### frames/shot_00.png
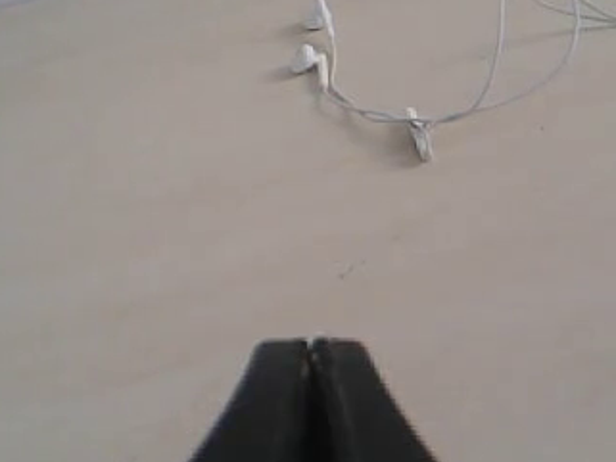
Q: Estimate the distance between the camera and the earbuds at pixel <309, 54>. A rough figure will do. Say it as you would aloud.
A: Fifty centimetres.
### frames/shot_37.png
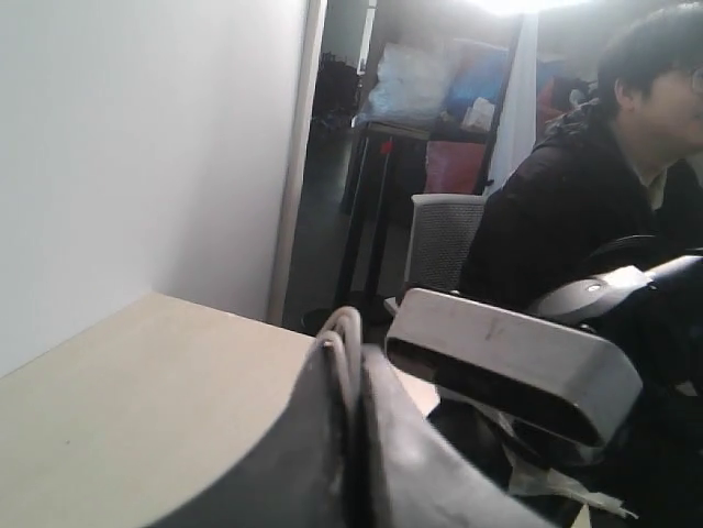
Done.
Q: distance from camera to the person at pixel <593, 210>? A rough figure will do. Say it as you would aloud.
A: Seventy-nine centimetres.
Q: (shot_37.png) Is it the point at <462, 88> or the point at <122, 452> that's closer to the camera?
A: The point at <122, 452>.
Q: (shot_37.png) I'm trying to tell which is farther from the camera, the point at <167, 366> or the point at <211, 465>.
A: The point at <167, 366>.
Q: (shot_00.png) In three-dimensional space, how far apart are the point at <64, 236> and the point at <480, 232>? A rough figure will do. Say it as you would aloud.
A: Nineteen centimetres.
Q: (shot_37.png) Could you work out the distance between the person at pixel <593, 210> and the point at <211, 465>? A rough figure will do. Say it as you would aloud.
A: Sixty-one centimetres.
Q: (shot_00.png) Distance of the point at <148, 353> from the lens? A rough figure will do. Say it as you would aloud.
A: Thirty-seven centimetres.
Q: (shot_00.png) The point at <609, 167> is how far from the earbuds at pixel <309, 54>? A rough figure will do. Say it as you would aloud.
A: Eighteen centimetres.
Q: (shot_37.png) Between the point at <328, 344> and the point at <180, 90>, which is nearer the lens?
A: The point at <328, 344>.
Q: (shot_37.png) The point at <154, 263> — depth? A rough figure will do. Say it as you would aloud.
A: Ninety-one centimetres.
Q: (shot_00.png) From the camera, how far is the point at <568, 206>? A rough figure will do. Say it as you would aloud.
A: Thirty-seven centimetres.
